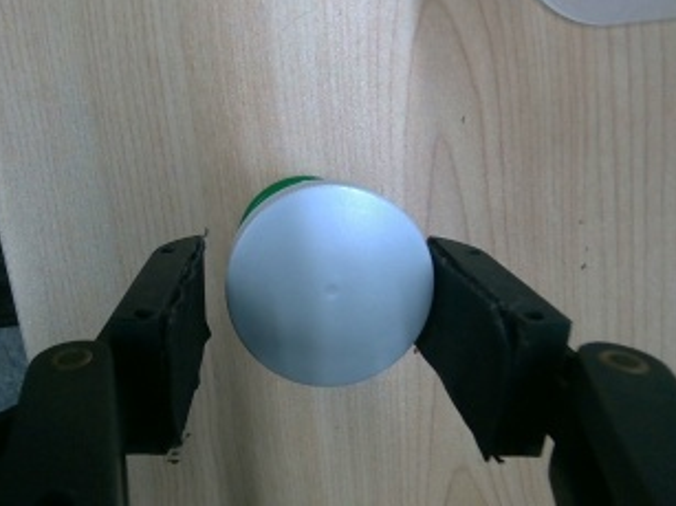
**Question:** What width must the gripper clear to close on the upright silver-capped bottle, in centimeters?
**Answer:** 3.7 cm

